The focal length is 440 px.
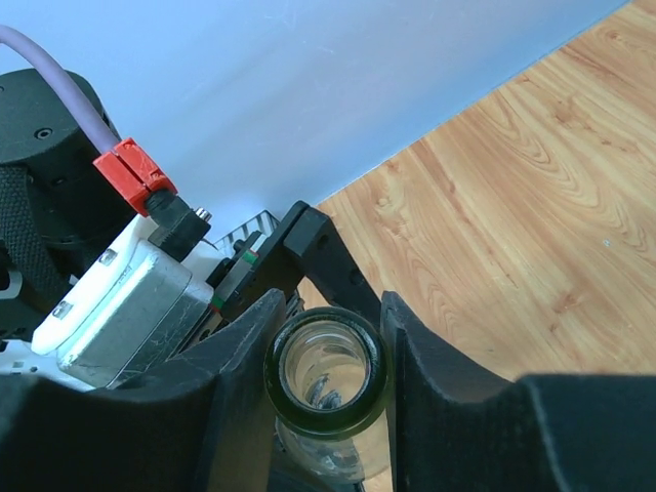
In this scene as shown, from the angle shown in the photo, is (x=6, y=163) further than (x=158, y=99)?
No

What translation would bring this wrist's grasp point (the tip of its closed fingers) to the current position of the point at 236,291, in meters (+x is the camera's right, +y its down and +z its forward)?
(-0.038, 0.000, 0.029)

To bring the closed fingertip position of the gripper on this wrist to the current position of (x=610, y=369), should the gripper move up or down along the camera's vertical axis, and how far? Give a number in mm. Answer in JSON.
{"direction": "down", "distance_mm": 100}

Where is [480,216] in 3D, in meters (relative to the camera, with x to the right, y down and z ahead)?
(0.194, -0.037, 0.549)

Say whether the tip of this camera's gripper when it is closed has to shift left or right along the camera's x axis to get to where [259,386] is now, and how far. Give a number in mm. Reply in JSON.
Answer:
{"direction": "left", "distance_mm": 18}

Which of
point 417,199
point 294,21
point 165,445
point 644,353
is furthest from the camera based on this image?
point 417,199

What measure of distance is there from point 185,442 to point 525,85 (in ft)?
2.217

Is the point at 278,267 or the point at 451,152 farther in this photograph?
the point at 451,152

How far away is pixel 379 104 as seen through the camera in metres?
0.650

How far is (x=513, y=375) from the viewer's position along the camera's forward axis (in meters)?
0.446

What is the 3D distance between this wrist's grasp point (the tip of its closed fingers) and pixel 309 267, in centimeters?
4.4

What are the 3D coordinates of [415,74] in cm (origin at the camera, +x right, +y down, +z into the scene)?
(12.8, -24.9, 63.0)

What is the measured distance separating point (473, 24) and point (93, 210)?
1.912 ft

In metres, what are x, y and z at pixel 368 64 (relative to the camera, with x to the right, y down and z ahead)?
(0.056, -0.250, 0.599)

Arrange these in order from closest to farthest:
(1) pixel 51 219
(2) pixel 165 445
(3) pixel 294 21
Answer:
(2) pixel 165 445
(1) pixel 51 219
(3) pixel 294 21

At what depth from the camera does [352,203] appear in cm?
66.4

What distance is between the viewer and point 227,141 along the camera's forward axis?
24.73 inches

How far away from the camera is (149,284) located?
0.135m

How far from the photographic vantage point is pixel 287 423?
10.9 cm

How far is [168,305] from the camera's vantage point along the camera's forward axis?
0.466 feet

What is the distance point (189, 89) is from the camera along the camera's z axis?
55.6cm

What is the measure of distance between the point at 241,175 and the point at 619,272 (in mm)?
515

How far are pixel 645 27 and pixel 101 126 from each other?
68.4cm

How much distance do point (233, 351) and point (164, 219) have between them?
62mm

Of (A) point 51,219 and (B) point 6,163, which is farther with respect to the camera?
(A) point 51,219

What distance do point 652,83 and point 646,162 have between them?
119mm

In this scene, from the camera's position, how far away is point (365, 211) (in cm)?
64.4
